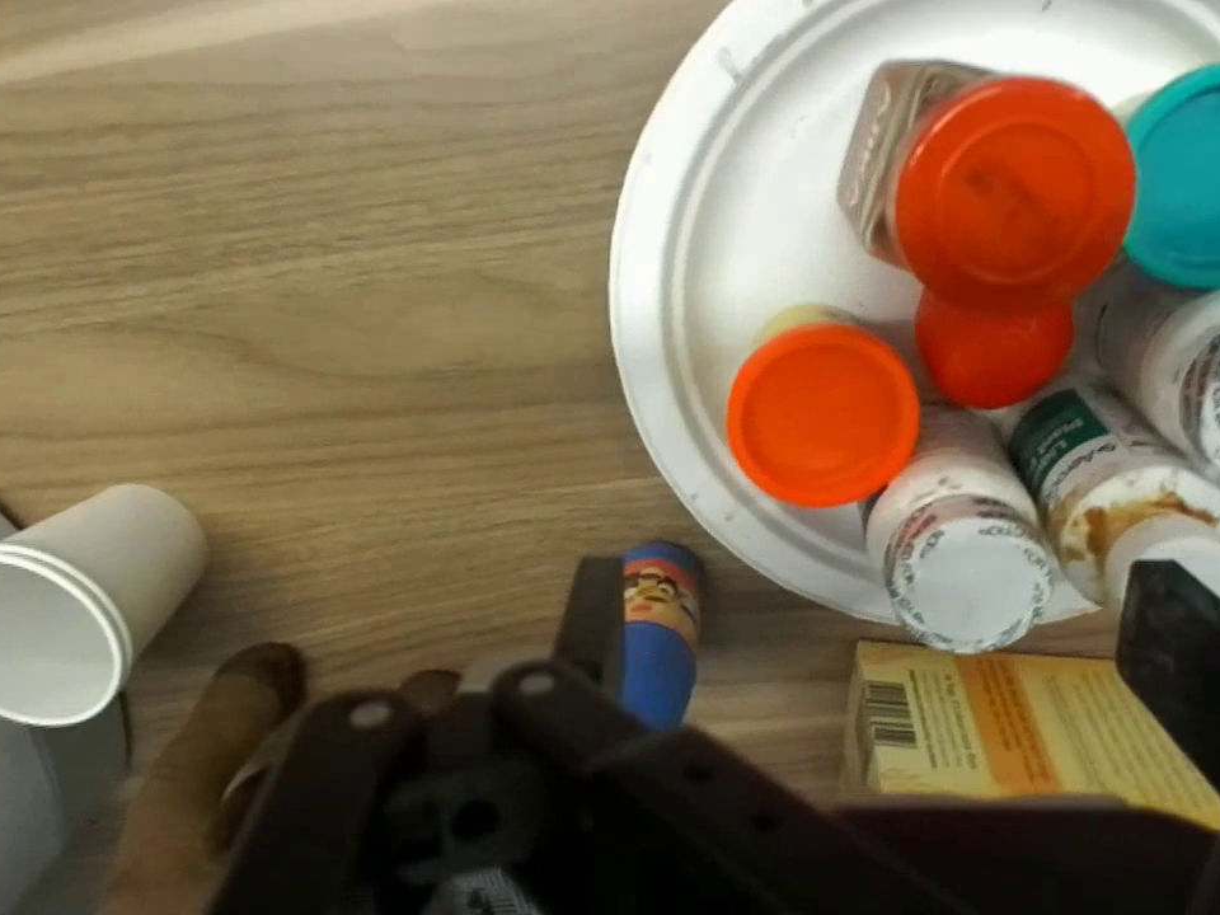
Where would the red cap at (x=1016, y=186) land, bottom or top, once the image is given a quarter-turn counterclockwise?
Top
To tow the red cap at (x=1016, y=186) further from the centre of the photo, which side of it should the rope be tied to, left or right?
Right
